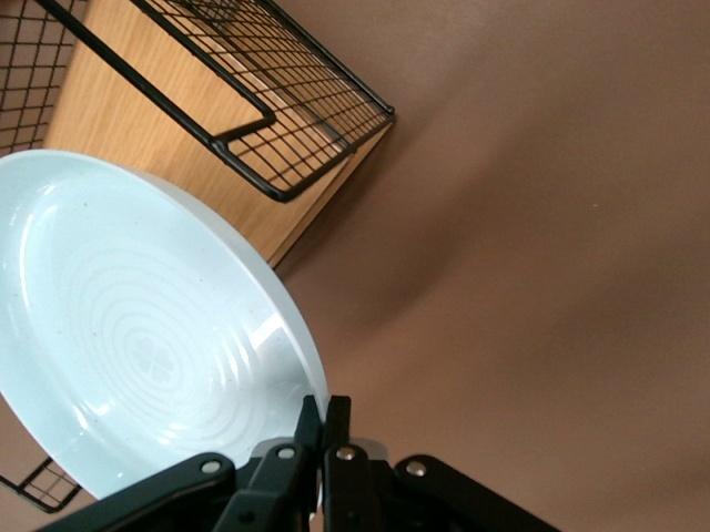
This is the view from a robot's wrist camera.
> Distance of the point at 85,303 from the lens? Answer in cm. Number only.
19
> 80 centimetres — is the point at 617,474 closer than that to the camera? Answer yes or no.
Yes.
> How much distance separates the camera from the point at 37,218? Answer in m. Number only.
0.17
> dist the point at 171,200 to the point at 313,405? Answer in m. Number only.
0.08
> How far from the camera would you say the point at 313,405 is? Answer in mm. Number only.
149
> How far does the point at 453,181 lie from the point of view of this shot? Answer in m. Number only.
0.37
